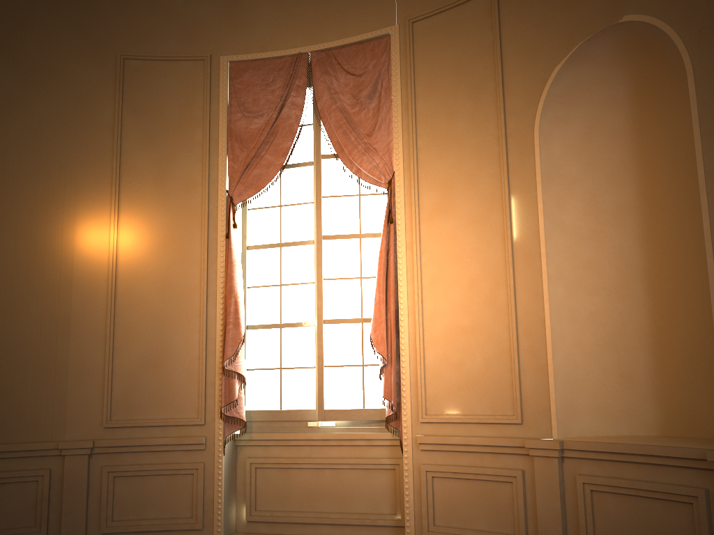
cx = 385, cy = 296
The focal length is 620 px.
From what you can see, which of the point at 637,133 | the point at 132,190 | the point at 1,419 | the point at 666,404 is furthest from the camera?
the point at 132,190

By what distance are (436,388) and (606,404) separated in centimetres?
103

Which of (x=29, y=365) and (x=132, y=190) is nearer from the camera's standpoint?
(x=29, y=365)

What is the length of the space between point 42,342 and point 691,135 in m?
4.34

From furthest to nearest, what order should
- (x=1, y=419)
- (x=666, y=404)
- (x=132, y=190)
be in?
1. (x=132, y=190)
2. (x=1, y=419)
3. (x=666, y=404)

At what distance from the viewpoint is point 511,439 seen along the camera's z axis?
3.59 meters

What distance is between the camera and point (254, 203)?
4.86 m

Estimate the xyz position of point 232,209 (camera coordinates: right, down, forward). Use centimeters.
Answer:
(-114, -65, 461)

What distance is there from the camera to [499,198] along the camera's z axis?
3.85m

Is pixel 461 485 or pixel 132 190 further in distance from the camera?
pixel 132 190

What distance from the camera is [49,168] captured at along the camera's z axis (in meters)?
4.49

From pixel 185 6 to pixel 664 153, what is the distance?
12.2ft

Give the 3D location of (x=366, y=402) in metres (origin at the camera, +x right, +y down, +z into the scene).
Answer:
(-0.13, 0.75, 4.35)

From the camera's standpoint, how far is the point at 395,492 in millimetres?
4268

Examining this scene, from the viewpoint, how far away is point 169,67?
4.77m

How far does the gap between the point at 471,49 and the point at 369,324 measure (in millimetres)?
1992

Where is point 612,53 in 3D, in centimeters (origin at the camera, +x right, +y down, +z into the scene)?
(132, -141, 360)

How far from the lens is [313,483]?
443cm

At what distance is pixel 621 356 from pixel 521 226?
96 centimetres

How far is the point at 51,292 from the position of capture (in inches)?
172

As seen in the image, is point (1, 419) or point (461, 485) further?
point (1, 419)

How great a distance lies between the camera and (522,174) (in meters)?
3.75

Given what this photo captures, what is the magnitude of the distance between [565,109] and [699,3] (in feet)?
3.10
